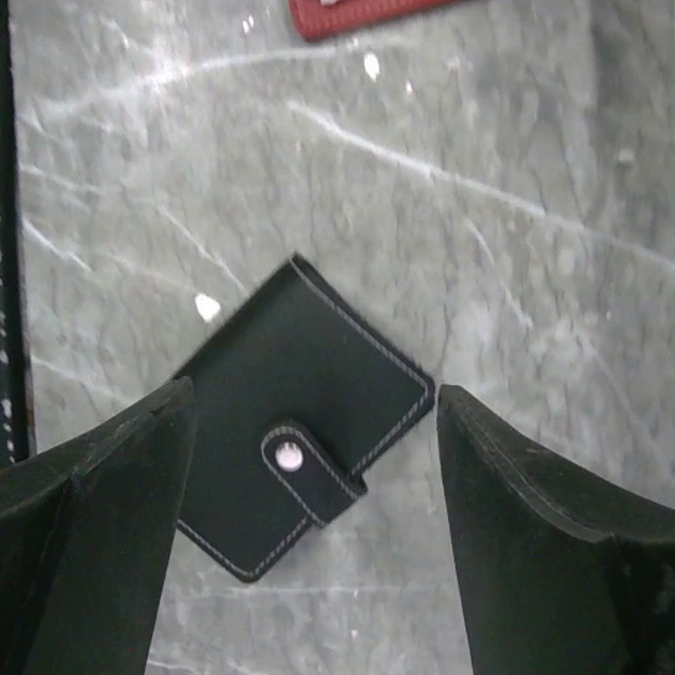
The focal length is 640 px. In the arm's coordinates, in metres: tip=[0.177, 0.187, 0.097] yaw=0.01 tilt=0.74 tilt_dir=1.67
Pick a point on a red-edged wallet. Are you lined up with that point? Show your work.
Red-edged wallet: pixel (396, 0)
Spot straight below the gripper: (336, 348)
Offset right in the image ≈ 0.019 m
Offset up in the image ≈ 0.117 m
Image right, in the arm's axes = (cos(yaw), sin(yaw)) = (cos(0.01), sin(0.01)) = (1.000, 0.010)
Image up, in the arm's axes = (-sin(yaw), cos(yaw)) = (-0.010, 1.000)
Move = offset right × image right + offset up × image up = 0.019 × (1.000, 0.010) + 0.117 × (-0.010, 1.000) = (0.018, 0.117) m
New position = tip + move = (0.177, 0.187) + (0.018, 0.117) = (0.195, 0.304) m
Length of the move = √(0.018² + 0.117²) = 0.118 m
Lined up (within 0.02 m)? 0.118 ≥ 0.02, so no
